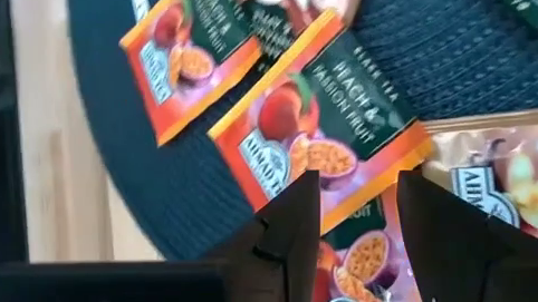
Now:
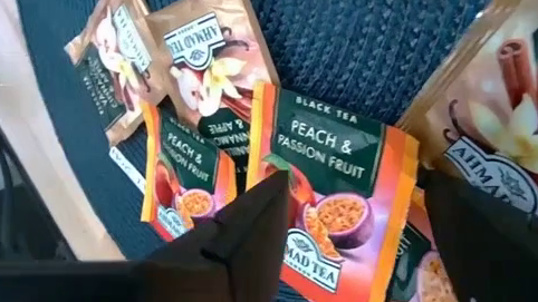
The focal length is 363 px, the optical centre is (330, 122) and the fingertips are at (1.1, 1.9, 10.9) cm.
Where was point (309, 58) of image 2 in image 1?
[388, 24]
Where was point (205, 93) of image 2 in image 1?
out of view
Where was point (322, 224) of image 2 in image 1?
[306, 156]
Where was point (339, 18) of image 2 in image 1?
[438, 13]
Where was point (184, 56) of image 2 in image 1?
out of view
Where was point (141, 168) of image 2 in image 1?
out of view
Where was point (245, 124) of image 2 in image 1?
[291, 34]
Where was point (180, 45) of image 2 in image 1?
out of view
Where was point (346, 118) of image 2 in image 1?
[387, 92]
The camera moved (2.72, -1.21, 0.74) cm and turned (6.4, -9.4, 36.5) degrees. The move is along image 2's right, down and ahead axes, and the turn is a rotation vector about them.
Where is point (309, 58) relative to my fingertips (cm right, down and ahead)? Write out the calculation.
Match in image 1: (388, 24)
Lens distortion: small
With the camera's turn undone = (388, 24) rotated by (-6.4, 9.4, -36.5) degrees = (386, 29)
Disparity in x = 386 − 309 = 77 px
Pixels from centre = 386 − 330 = 56 px
Depth = (focal length × move right − pixels from centre × move ahead) ÷ disparity = (363 × 2.72 − 56 × 0.74) ÷ 77 = (987.36 − 41.44) ÷ 77 = 945.92 ÷ 77 = 12.3 cm
Right of the camera = (x − centre x) × depth ÷ focal length = (309 − 330) × 12.3 ÷ 363 = -0.7 cm
Down from the camera = (y − centre y) × depth ÷ focal length = (58 − 122) × 12.3 ÷ 363 = -2.2 cm
From the fingertips = (right, down, depth) − fingertips = (-0.7, -2.2, 12.3) − (1.1, 1.9, 10.9) = (-1.8, -4.1, 1.4) cm
Is that point where the fingertips would close? no
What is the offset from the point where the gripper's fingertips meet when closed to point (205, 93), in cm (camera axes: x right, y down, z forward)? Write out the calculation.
Match in image 1: out of view, so can't triangulate
Depth ≈ 14.7 cm
Right of the camera = (x − centre x) × depth ÷ focal length = (205 − 330) × 14.7 ÷ 363 = -5.1 cm
Down from the camera = (y − centre y) × depth ÷ focal length = (93 − 122) × 14.7 ÷ 363 = -1.2 cm
From the fingertips = (right, down, depth) − fingertips = (-5.1, -1.2, 14.7) − (1.1, 1.9, 10.9) = (-6.2, -3.1, 3.8) cm
Is that point where the fingertips would close? no
